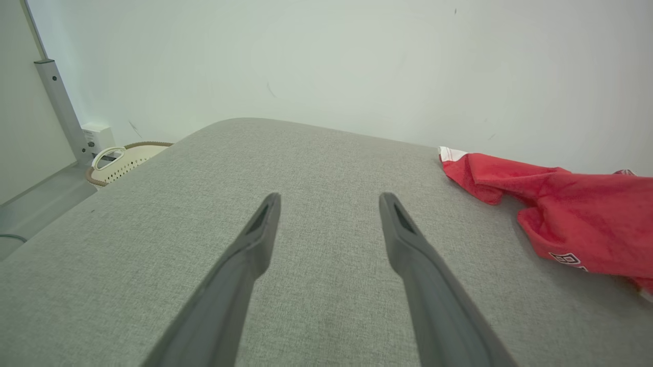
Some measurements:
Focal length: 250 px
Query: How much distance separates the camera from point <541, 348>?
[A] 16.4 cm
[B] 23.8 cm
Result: A
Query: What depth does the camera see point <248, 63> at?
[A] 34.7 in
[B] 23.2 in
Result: B
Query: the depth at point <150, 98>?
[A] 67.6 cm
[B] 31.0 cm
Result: A
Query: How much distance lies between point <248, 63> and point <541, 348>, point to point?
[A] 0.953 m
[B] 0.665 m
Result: B
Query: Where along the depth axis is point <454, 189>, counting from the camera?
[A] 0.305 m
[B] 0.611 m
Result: A
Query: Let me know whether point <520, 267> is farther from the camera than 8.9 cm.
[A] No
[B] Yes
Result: B
